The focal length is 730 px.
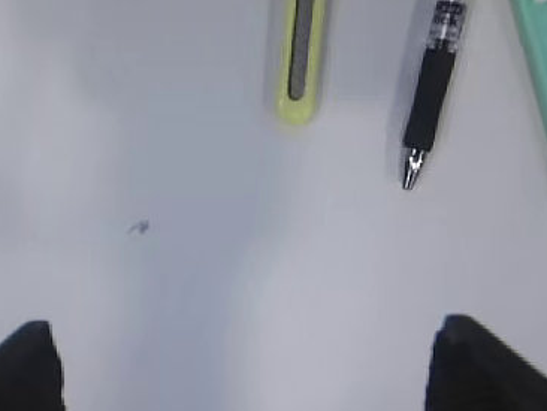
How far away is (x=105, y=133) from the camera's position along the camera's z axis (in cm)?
28.9

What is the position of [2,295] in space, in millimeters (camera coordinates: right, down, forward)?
(-111, 37, 299)

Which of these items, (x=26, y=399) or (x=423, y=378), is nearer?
(x=26, y=399)

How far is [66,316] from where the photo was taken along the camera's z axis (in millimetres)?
299

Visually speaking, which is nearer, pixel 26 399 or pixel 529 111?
pixel 26 399

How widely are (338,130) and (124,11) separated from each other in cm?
9.6

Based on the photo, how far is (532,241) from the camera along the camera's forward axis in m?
0.294

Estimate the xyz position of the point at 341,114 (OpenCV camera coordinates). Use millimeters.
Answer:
(27, -36, 288)

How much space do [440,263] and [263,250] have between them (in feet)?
0.231

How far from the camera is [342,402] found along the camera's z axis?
11.94 inches

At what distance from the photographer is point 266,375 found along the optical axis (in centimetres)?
30.2

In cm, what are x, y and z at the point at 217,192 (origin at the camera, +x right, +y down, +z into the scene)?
(-2.2, -0.5, 29.2)

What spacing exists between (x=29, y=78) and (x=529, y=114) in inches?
7.73

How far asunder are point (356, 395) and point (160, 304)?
8.8 centimetres

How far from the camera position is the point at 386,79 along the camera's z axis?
0.940 feet

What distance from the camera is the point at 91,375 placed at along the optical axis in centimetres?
30.2

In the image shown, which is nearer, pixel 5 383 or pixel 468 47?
pixel 5 383

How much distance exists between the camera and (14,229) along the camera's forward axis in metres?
0.295

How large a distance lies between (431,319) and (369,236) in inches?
1.63

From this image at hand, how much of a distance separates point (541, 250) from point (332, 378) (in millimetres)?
97

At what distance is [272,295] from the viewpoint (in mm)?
298
